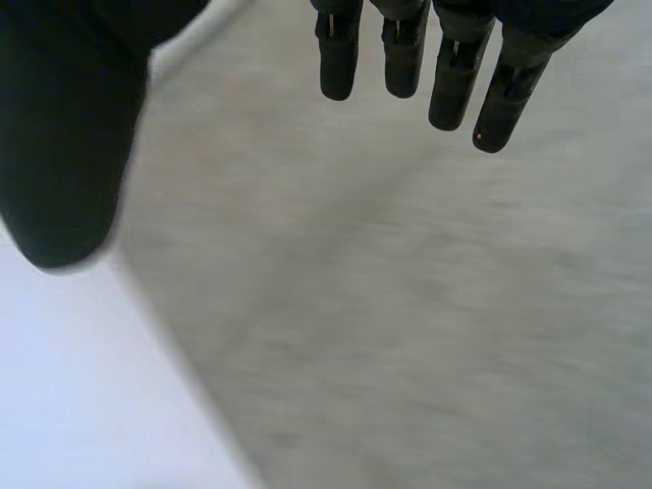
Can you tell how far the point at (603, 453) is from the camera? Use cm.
about 50.3 cm
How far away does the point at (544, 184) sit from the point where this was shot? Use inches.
about 24.5 in
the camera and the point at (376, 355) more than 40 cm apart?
yes
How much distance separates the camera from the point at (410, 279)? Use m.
about 0.624 m
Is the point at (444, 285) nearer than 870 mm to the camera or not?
yes
